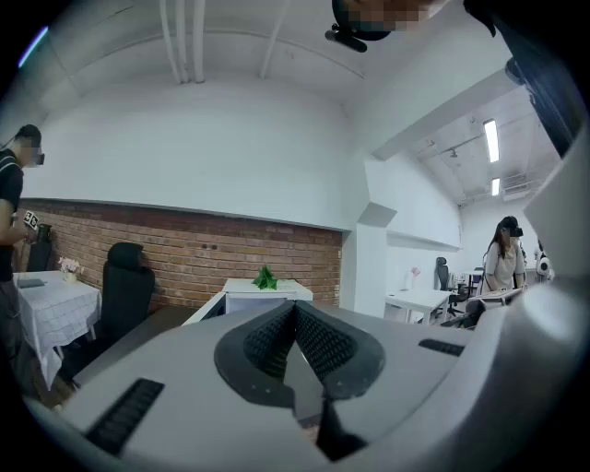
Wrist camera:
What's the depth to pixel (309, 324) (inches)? about 3 in
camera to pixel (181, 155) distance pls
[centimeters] about 75 cm
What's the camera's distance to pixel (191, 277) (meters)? about 0.80 m
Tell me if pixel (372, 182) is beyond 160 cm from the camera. no
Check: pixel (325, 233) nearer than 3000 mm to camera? yes
